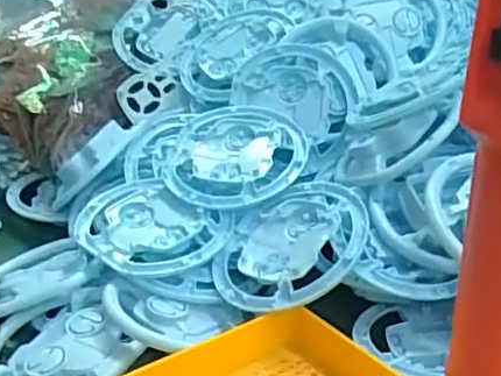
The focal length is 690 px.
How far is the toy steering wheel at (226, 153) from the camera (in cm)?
50.4
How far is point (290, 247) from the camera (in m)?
0.435
